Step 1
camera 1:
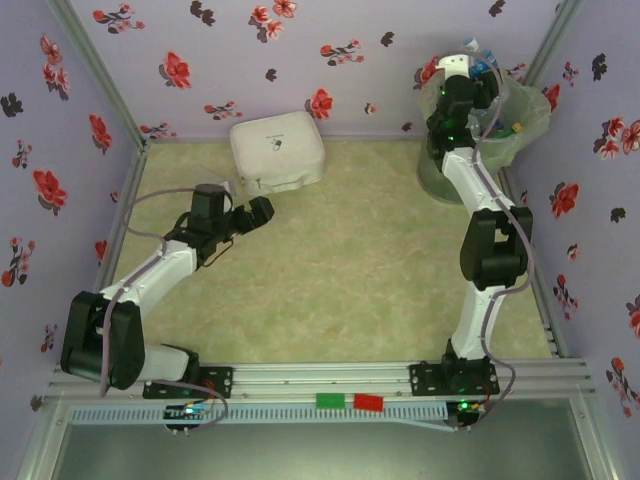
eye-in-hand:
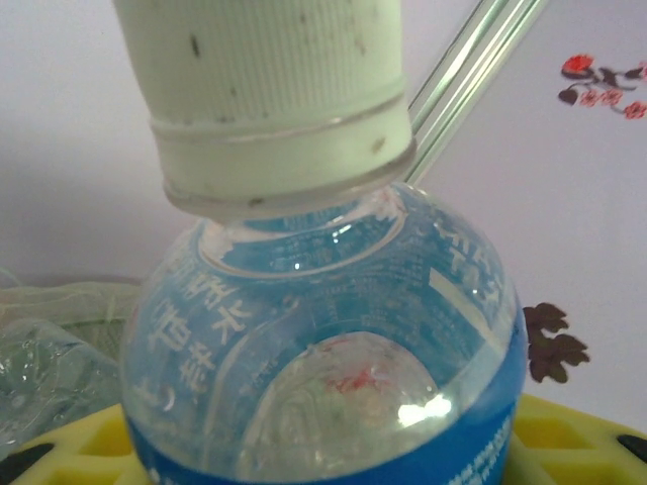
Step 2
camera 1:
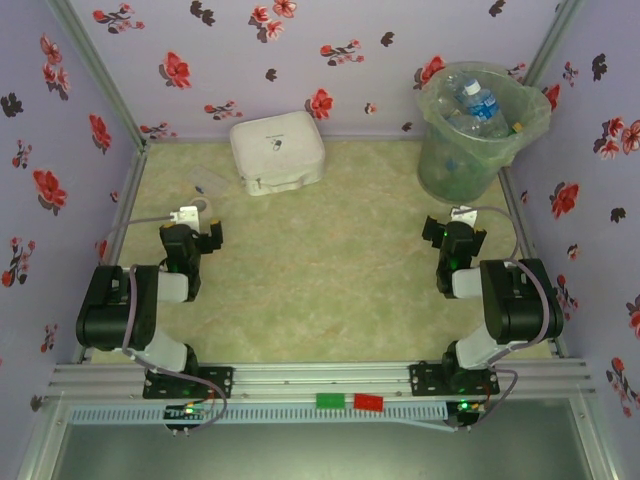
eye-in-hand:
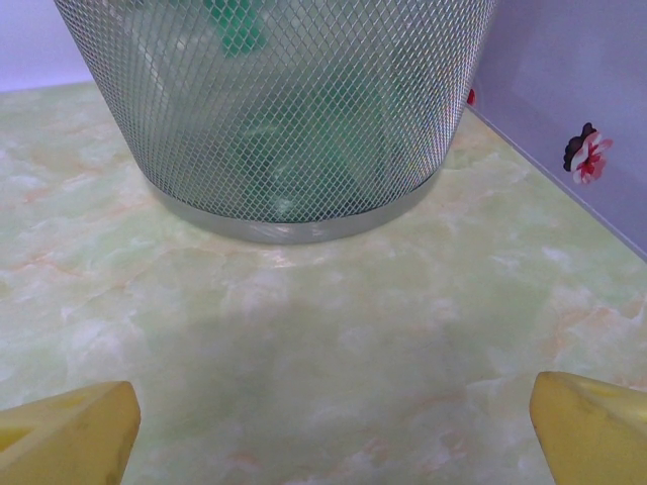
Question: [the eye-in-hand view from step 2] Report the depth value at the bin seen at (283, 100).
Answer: About 15.5 cm.

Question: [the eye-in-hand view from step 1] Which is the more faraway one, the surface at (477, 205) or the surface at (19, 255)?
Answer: The surface at (477, 205).

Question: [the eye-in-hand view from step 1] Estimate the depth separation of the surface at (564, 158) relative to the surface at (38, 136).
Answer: About 9.2 cm.

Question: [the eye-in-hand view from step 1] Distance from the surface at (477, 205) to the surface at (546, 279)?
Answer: About 7.9 cm.

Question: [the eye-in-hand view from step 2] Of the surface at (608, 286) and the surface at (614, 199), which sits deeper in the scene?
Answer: The surface at (614, 199).

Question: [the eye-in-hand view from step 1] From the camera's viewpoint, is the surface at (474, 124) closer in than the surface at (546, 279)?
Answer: No.

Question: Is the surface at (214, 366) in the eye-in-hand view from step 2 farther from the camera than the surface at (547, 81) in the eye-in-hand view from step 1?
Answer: No.

